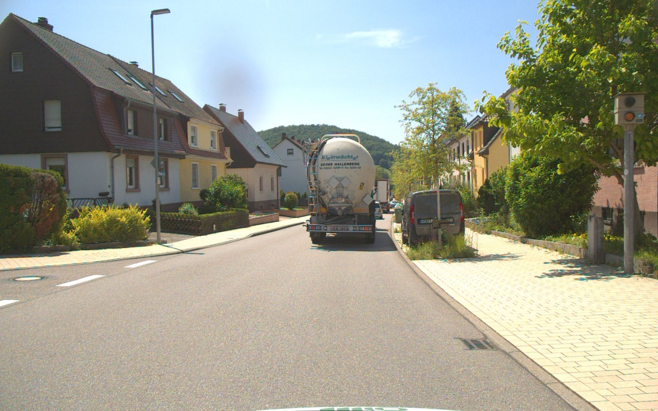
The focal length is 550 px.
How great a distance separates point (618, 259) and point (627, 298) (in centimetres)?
367

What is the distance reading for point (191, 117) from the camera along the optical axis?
3658 cm

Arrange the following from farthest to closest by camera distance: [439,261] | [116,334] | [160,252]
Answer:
[160,252]
[439,261]
[116,334]

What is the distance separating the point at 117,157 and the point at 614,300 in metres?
23.9

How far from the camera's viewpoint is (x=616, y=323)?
674 centimetres

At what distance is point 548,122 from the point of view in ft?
42.3

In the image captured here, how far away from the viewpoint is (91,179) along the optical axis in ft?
85.6

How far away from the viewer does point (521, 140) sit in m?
12.5

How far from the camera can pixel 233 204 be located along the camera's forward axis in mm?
32524

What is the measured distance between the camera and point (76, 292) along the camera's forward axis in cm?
960

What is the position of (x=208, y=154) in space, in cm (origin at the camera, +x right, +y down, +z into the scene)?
(-871, -315, 3841)

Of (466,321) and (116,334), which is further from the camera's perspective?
(466,321)

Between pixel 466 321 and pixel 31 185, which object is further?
pixel 31 185

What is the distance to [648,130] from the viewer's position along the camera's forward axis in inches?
461

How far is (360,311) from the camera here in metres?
8.09

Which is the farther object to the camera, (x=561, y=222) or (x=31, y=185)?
(x=561, y=222)

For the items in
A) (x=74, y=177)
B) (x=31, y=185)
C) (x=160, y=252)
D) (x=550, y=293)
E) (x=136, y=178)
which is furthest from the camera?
(x=136, y=178)

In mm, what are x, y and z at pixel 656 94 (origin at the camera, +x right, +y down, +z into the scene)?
(6517, -2082, 11208)

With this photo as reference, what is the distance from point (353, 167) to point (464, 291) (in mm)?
9952

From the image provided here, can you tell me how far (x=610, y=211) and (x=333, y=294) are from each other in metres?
12.5

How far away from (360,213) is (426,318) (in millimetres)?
12103

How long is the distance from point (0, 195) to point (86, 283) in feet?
20.1

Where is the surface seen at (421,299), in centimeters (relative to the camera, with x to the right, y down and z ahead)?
(143, 153, 909)
